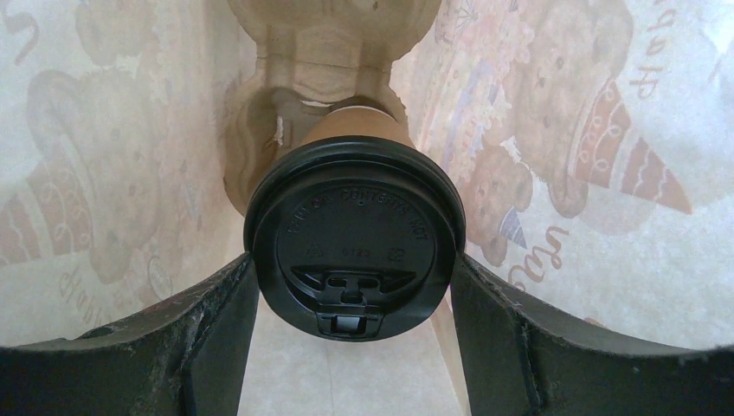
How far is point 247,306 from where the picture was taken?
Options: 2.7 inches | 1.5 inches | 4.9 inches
4.9 inches
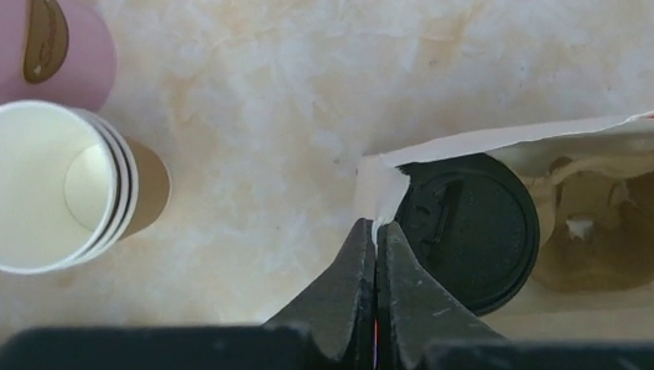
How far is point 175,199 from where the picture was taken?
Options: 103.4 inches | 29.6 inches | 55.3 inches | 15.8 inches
15.8 inches
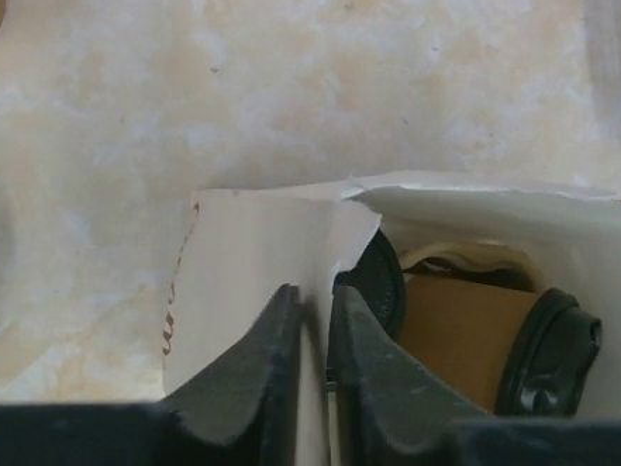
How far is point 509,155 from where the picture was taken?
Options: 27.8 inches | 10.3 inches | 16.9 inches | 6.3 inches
16.9 inches
